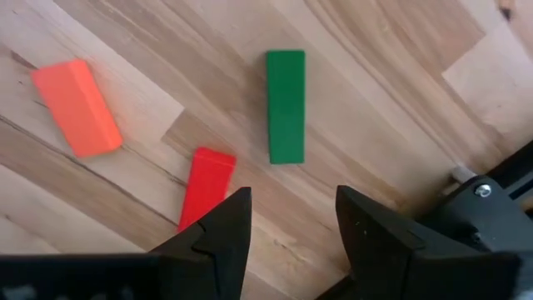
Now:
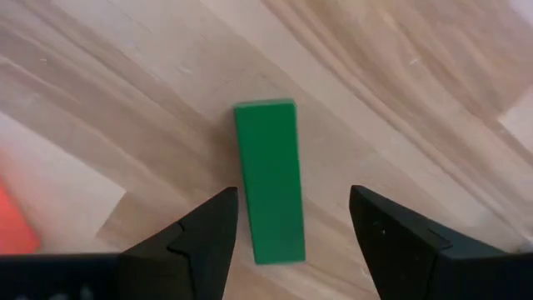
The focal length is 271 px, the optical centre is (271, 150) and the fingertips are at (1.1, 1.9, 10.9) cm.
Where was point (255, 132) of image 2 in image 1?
[279, 69]
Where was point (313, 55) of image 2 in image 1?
[320, 21]
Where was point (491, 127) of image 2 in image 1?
[437, 81]
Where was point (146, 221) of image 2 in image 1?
[197, 132]
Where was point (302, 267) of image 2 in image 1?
[298, 171]
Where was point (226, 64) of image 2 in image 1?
[262, 23]
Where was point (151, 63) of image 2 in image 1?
[213, 20]
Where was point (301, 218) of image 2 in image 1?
[302, 136]
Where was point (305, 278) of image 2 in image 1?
[300, 180]
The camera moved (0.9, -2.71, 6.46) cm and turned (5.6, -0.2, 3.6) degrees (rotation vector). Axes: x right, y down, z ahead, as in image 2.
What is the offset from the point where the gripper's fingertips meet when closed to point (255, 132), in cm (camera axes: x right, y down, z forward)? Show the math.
Match in image 1: (279, 69)
Lens distortion: small
Corrected for the turn = (279, 69) rotated by (-5.6, 0.2, -3.6) degrees = (276, 97)
Parallax in y = 97 - 132 = -35 px
Pixels from centre = 97 - 150 = -53 px
Depth = (focal length * move down - pixels from centre * move ahead) / parallax = (271 * (-2.71) - (-53) * 6.46) / (-35) = (-734.41 - (-342.38)) / (-35) = -392.03 / (-35) = 11.2 cm
Right of the camera = (x - centre x) * depth / focal length = (255 - 271) * 11.2 / 271 = -0.7 cm
Down from the camera = (y - centre y) * depth / focal length = (132 - 150) * 11.2 / 271 = -0.7 cm
Offset = (right, down, depth) - fingertips = (-0.7, -0.7, 11.2) - (1.1, 1.9, 10.9) = (-1.8, -2.6, 0.3) cm
Between the fingers? no
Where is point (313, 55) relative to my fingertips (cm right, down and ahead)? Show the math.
Match in image 1: (320, 21)
Lens distortion: small
Corrected for the turn = (320, 21) rotated by (-5.6, 0.2, -3.6) degrees = (312, 49)
Parallax in y = 49 - 55 = -6 px, too small to triangulate
Depth ≈ 11.6 cm
Right of the camera = (x - centre x) * depth / focal length = (313 - 271) * 11.6 / 271 = 1.8 cm
Down from the camera = (y - centre y) * depth / focal length = (55 - 150) * 11.6 / 271 = -4.1 cm
Offset = (right, down, depth) - fingertips = (1.8, -4.1, 11.6) - (1.1, 1.9, 10.9) = (0.7, -6.0, 0.7) cm
Between the fingers? no
